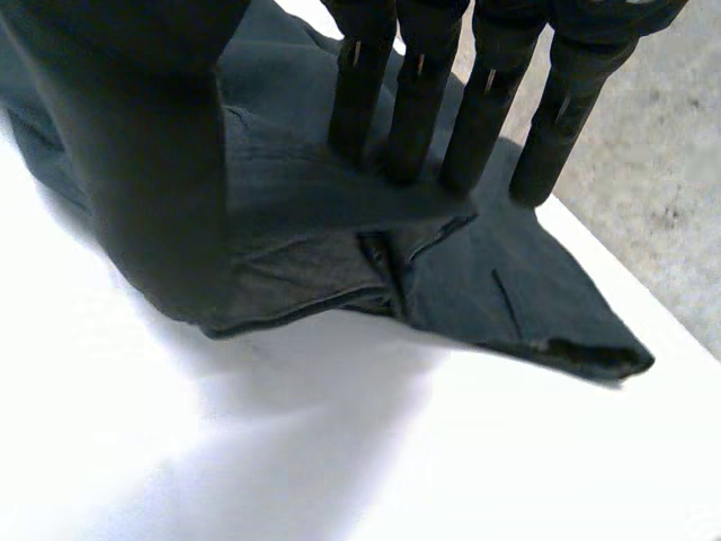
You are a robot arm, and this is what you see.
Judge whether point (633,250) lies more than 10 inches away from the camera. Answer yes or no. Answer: Yes
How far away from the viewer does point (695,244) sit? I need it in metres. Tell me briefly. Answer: Point (695,244) appears at a camera distance of 0.47 metres.
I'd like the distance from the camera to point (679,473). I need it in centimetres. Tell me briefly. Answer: In camera coordinates, point (679,473) has a depth of 25 centimetres.
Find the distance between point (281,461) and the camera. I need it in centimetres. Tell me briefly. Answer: The z-distance from the camera to point (281,461) is 15 centimetres.
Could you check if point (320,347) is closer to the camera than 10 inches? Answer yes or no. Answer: Yes
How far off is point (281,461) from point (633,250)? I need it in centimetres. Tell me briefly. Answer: The distance of point (633,250) from point (281,461) is about 51 centimetres.
